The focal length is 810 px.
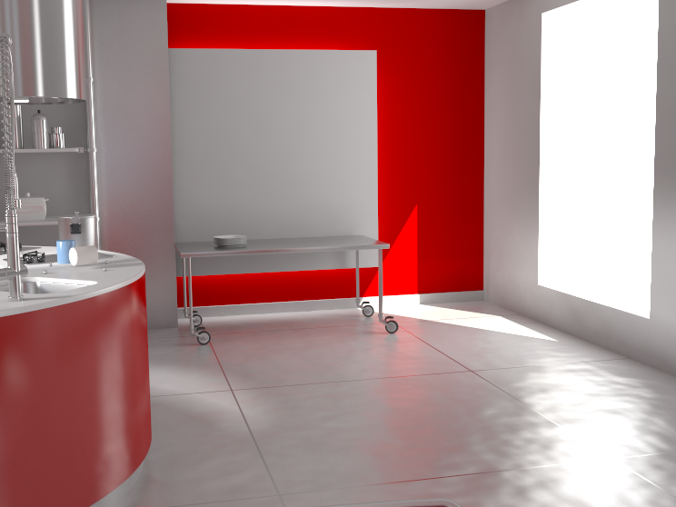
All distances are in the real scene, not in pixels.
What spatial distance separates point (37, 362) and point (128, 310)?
0.55 meters

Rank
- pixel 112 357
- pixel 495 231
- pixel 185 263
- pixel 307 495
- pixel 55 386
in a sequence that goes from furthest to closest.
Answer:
pixel 495 231 → pixel 185 263 → pixel 307 495 → pixel 112 357 → pixel 55 386

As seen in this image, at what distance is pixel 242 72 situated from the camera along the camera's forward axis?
20.9 feet

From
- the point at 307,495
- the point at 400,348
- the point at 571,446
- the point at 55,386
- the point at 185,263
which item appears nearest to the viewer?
the point at 55,386

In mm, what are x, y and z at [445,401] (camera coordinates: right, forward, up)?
(590, 4471, -811)

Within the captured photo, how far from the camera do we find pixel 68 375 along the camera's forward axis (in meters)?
2.80

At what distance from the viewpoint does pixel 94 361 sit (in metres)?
2.93

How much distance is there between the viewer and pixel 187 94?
628 cm

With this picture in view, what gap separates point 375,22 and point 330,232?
6.10 ft

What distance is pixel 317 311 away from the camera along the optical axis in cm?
702

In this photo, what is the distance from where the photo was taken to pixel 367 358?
5.40 metres

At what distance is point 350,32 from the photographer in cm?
686

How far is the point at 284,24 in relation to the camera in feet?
22.0

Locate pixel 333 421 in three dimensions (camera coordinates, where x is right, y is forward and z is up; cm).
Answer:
(-2, 415, -86)

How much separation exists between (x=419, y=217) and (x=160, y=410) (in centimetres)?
353

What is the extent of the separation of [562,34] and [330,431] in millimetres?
3865

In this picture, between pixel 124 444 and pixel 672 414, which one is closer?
pixel 124 444

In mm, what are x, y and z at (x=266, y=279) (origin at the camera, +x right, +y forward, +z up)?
(-615, 6922, -223)

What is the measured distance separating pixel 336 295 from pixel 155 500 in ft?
13.1

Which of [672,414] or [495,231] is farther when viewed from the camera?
[495,231]

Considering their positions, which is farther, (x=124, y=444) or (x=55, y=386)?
(x=124, y=444)

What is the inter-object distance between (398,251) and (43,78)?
4.08 metres

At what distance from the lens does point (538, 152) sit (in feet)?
20.9
